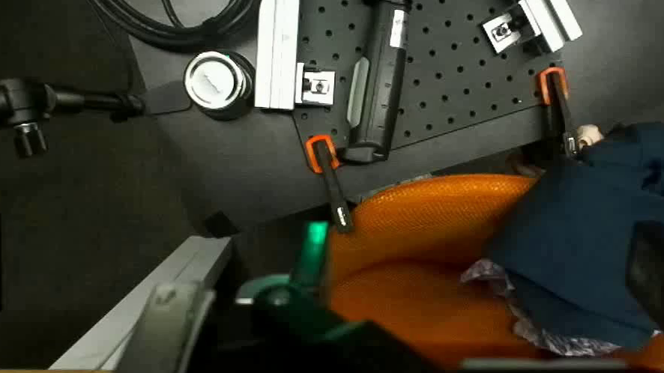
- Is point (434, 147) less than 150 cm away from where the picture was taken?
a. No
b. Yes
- b.
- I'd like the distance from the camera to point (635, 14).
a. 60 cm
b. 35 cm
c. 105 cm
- a.
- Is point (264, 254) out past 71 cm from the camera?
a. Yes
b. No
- a.
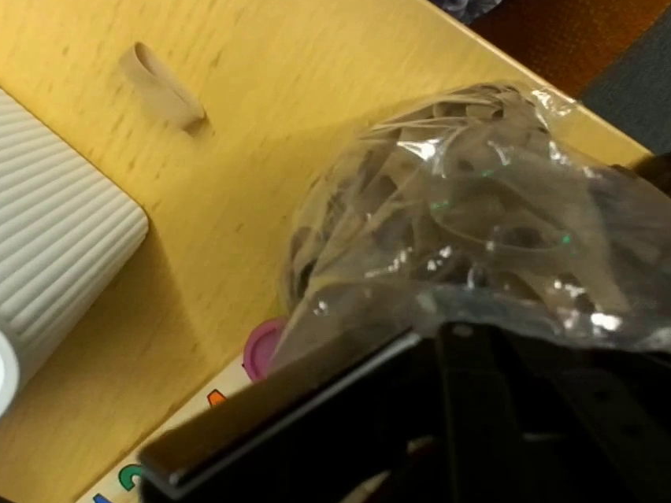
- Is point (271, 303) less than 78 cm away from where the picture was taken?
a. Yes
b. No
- a.
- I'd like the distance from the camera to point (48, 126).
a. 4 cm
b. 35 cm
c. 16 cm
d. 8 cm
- b.
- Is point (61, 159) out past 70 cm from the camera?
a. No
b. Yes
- a.
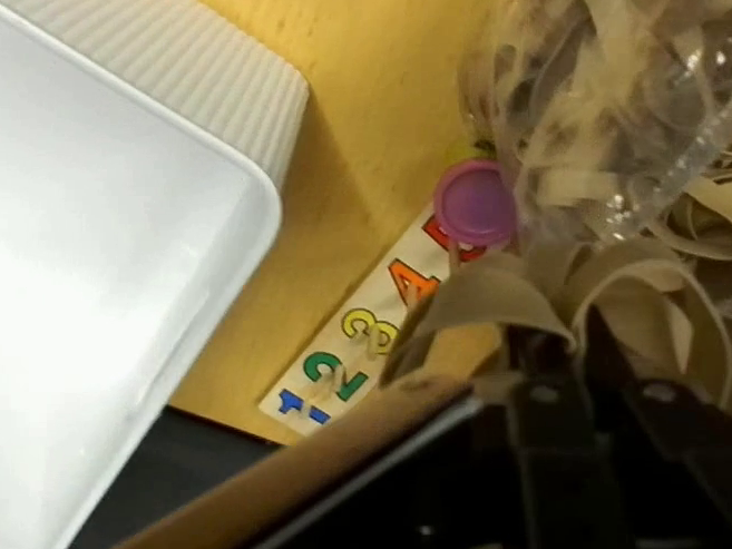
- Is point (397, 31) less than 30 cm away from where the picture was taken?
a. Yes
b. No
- b.
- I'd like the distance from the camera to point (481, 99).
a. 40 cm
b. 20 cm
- a.
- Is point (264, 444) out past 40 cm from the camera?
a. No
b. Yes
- b.
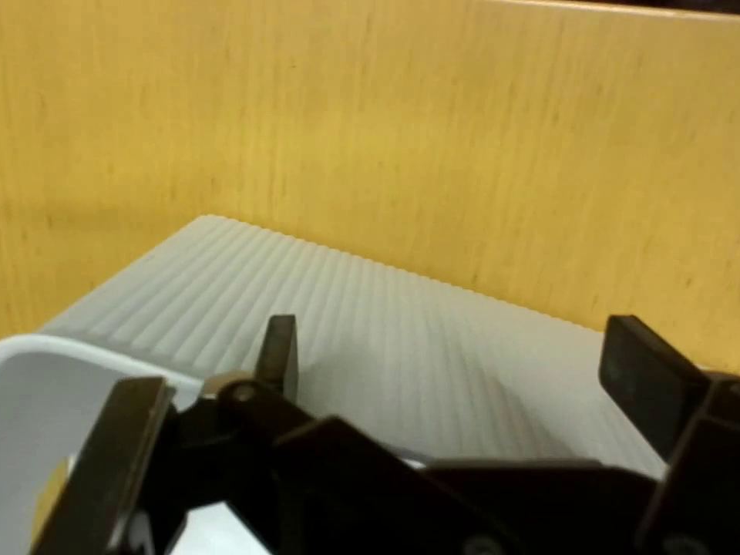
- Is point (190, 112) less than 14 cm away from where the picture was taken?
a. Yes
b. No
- b.
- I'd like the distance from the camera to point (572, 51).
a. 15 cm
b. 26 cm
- b.
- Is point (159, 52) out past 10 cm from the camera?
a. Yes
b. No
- a.
